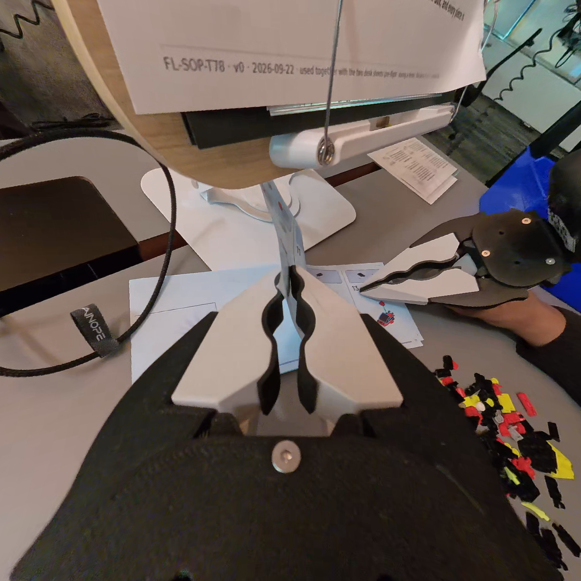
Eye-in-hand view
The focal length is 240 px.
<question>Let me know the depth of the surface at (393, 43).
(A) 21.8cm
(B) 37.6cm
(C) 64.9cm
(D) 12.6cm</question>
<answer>D</answer>
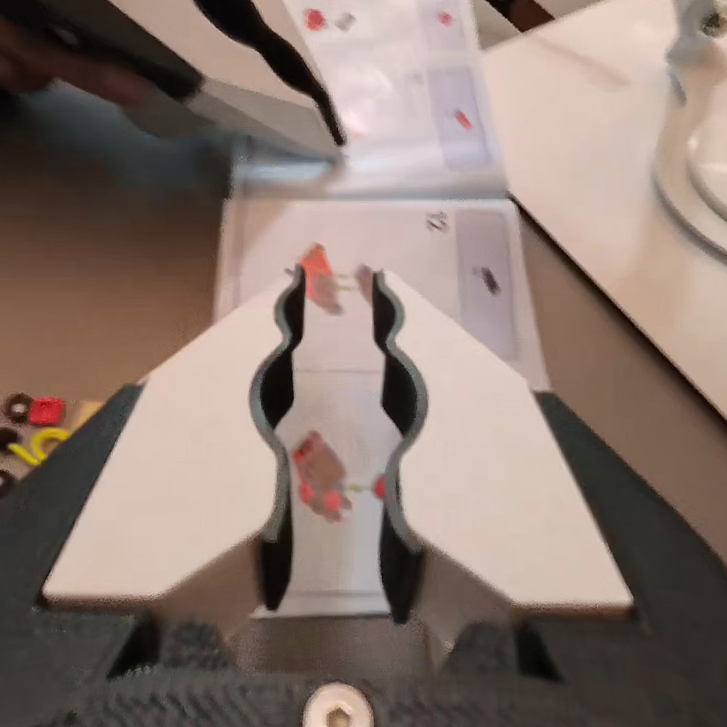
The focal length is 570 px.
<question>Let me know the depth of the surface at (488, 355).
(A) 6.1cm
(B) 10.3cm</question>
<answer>B</answer>
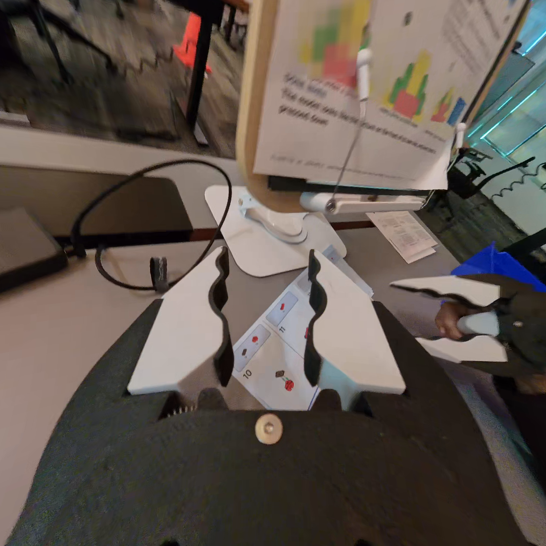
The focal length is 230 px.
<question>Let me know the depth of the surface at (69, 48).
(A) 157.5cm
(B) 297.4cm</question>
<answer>A</answer>
